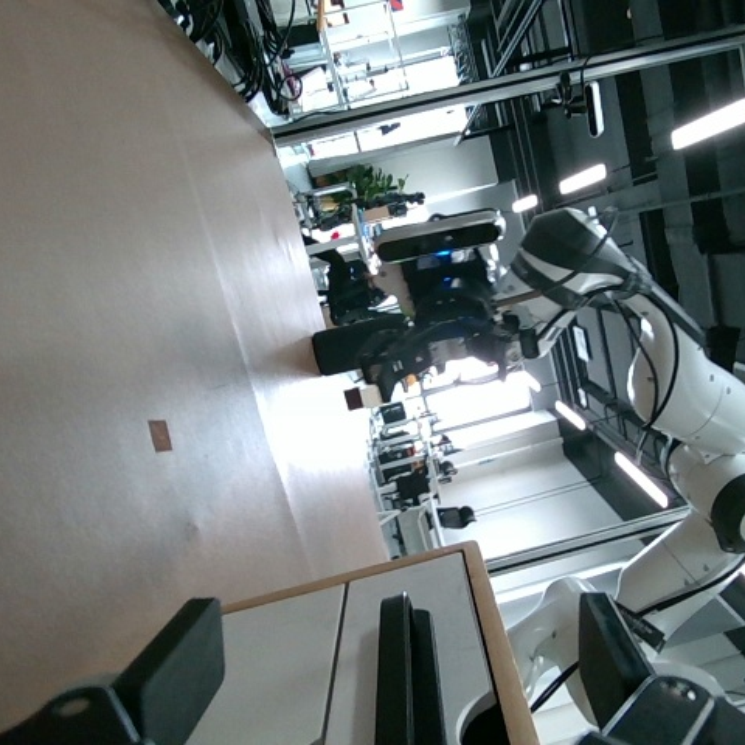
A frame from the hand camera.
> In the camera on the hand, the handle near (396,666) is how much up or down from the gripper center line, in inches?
Down by 3.1 inches
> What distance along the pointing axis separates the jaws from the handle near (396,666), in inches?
4.1 inches
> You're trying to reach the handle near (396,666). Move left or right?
Left
